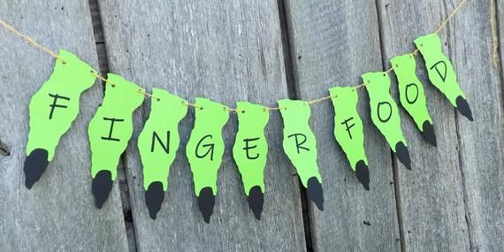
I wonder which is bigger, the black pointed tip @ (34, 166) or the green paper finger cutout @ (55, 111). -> green paper finger cutout
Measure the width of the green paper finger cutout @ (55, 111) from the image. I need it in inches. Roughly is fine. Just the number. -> 2
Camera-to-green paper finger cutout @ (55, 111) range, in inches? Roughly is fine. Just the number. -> 37
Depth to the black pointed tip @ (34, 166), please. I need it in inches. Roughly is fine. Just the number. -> 36
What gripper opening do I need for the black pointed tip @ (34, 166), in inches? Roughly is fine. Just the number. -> 1
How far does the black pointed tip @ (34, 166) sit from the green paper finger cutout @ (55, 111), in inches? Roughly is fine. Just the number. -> 3
